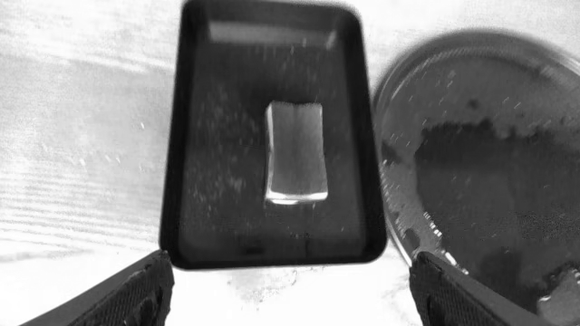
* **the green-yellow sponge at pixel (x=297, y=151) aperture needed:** 2 in
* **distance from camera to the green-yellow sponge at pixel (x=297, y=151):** 11 in
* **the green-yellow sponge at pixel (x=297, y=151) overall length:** 4 in
